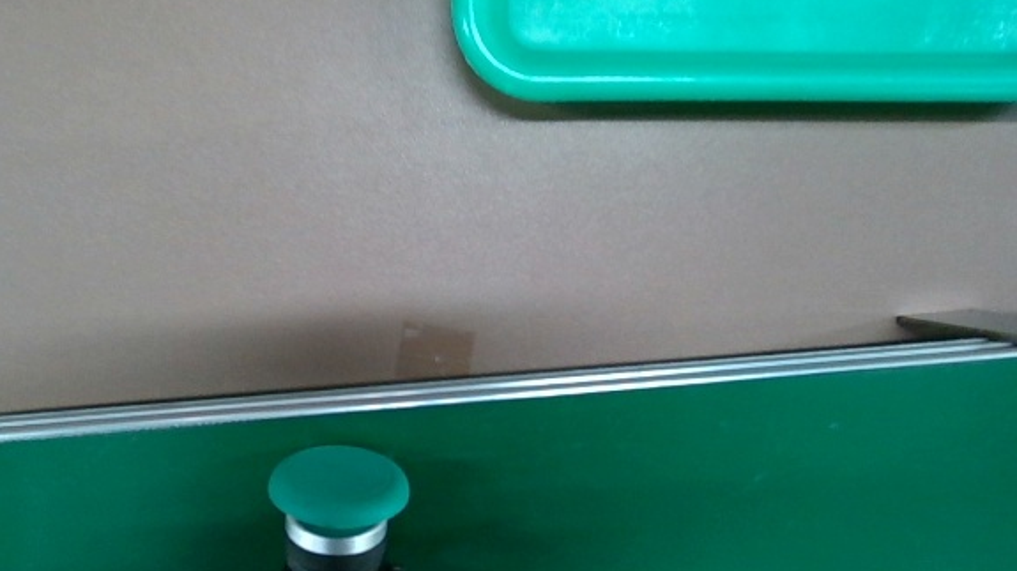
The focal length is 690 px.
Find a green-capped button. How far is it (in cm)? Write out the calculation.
Position in the image: (328, 487)
Opposite edges: (269, 487), (407, 487)
Span in the image = 407 − 269 = 138 px
Physical span ≈ 3.7 cm
Distance = focal length × physical span / span in the image = 690 × 3.7 / 138 = 18.5 cm
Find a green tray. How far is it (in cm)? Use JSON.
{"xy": [566, 15], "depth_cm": 25.0}
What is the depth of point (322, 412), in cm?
20.7
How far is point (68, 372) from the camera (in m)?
0.27
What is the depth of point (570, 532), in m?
0.22
